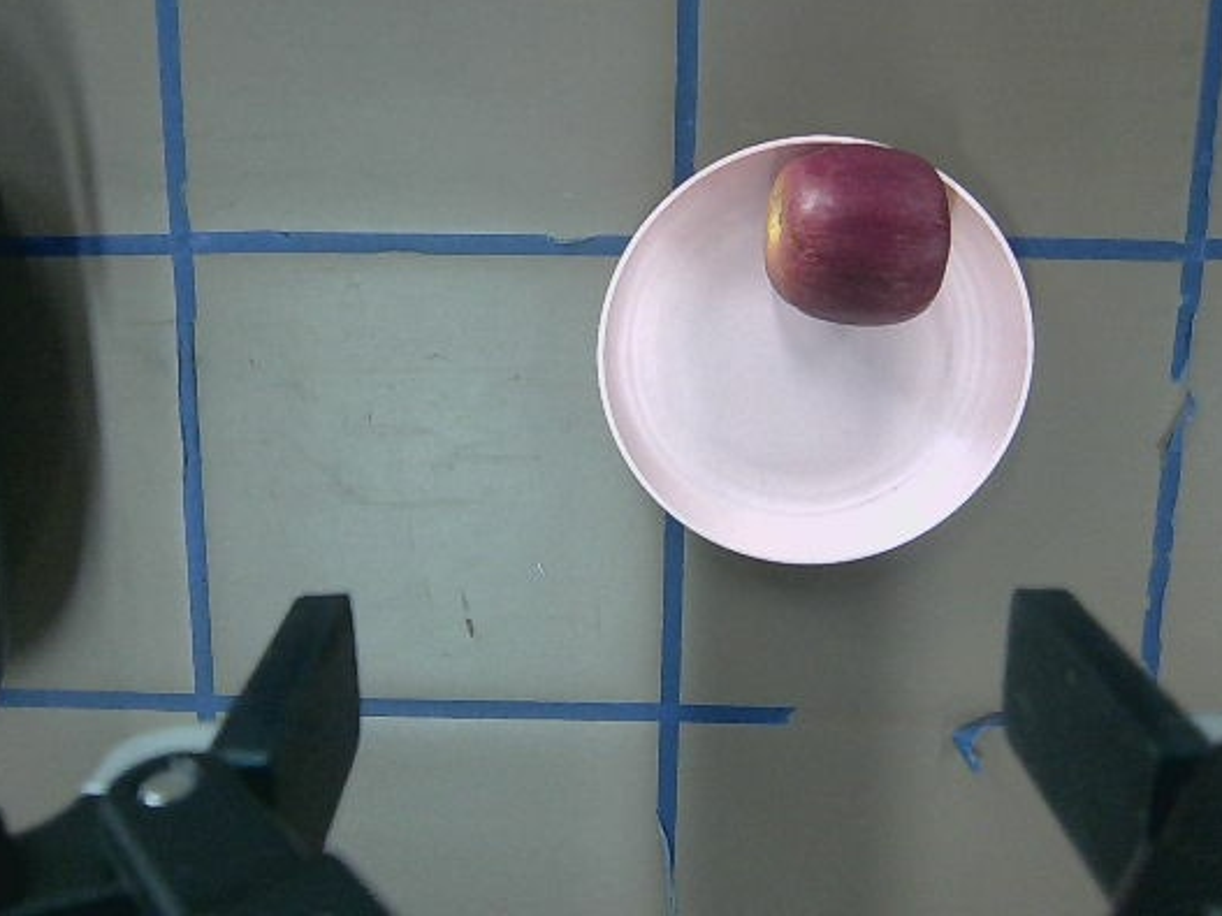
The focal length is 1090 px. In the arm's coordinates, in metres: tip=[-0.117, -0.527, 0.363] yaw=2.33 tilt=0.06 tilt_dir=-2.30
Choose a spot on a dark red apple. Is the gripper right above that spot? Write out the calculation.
Dark red apple: pixel (856, 209)
Going straight down, the gripper lands at: (647, 328)
Gap right in the picture ≈ 0.082 m
Gap up in the picture ≈ 0.054 m
Picture right, in the arm's axes = (cos(yaw), sin(yaw)) = (cos(2.33), sin(2.33)) = (-0.688, 0.725)
Picture up, in the arm's axes = (-sin(yaw), cos(yaw)) = (-0.725, -0.688)
Move = gap right · picture right + gap up · picture up = 0.082 · (-0.688, 0.725) + 0.054 · (-0.725, -0.688) = (-0.096, 0.022) m
Goal = tip + move = (-0.117, -0.527) + (-0.096, 0.022) = (-0.213, -0.505) m
Length of the move = √((-0.096)² + 0.022²) = 0.098 m
Lined up (within 0.02 m)? 0.098 ≥ 0.02, so no
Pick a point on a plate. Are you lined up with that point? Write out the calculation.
Plate: pixel (801, 439)
Going straight down, the gripper lands at: (647, 328)
Gap right in the picture ≈ 0.073 m
Gap up in the picture ≈ -0.055 m
Picture right, in the arm's axes = (cos(yaw), sin(yaw)) = (cos(2.33), sin(2.33)) = (-0.688, 0.725)
Picture up, in the arm's axes = (-sin(yaw), cos(yaw)) = (-0.725, -0.688)
Move = gap right · picture right + gap up · picture up = 0.073 · (-0.688, 0.725) + (-0.055) · (-0.725, -0.688) = (-0.010, 0.091) m
Goal = tip + move = (-0.117, -0.527) + (-0.010, 0.091) = (-0.127, -0.436) m
Length of the move = √((-0.010)² + 0.091²) = 0.092 m
Lined up (within 0.02 m)? 0.092 ≥ 0.02, so no
